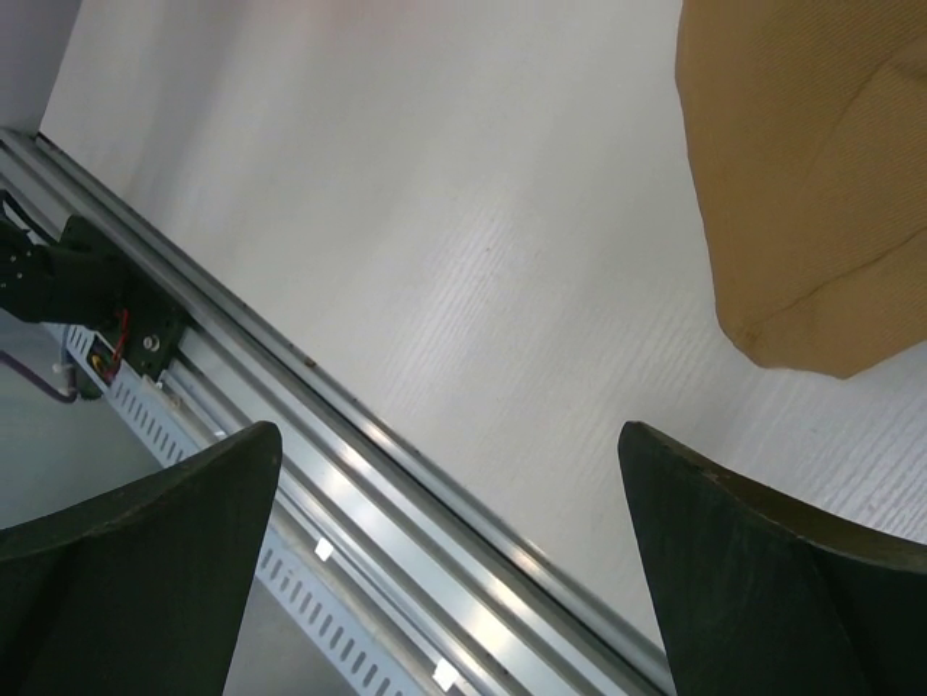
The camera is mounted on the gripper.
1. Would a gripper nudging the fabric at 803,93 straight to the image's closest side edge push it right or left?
right
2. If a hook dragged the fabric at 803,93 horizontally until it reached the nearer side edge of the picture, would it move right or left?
right
